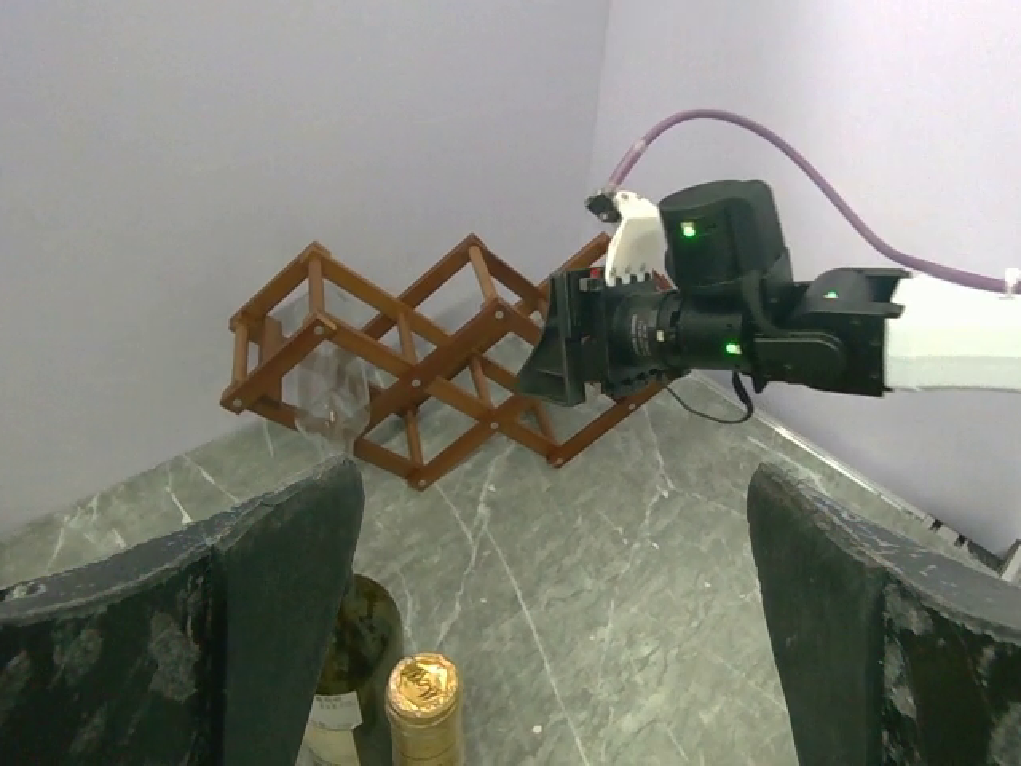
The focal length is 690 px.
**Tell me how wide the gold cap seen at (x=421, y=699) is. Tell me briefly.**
Width-wise, the gold cap seen at (x=421, y=699) comes in at 2.9 cm.

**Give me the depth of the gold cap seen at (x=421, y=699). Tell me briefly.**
The gold cap seen at (x=421, y=699) lies at roughly 26.2 cm from the camera.

